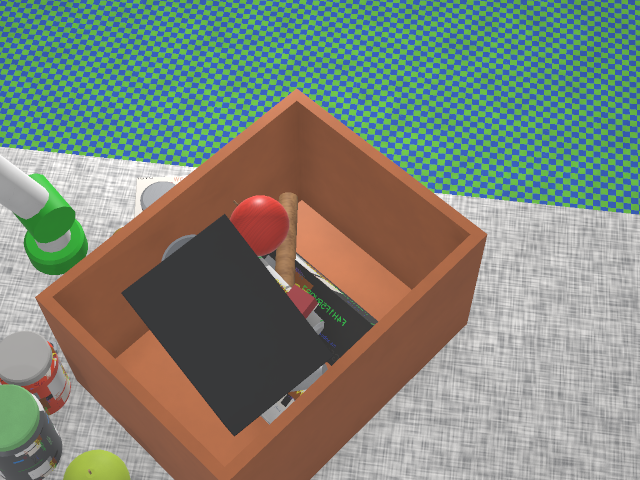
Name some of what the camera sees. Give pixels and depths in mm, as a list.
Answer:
- box (228, 324): 1086 mm

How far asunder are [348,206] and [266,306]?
12.74 inches

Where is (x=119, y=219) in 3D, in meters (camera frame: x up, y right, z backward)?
(0.028, -0.275, -1.473)

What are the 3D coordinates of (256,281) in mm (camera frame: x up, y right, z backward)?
(-42, -65, -1093)

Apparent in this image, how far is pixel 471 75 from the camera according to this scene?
2488 mm

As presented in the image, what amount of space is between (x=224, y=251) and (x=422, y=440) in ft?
1.26

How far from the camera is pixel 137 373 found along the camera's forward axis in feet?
4.43

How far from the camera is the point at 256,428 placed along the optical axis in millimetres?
1309

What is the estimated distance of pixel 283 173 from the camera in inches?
54.75

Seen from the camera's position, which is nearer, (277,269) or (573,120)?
(277,269)

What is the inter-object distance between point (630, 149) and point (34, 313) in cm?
146.7

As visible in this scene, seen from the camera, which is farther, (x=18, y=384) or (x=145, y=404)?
(x=18, y=384)

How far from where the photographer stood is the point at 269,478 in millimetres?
1150

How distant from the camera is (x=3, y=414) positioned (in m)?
1.20

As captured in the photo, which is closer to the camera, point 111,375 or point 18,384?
point 111,375

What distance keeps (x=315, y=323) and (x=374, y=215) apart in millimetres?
172

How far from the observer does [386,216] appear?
1.32 m

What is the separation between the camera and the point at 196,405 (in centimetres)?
132.6
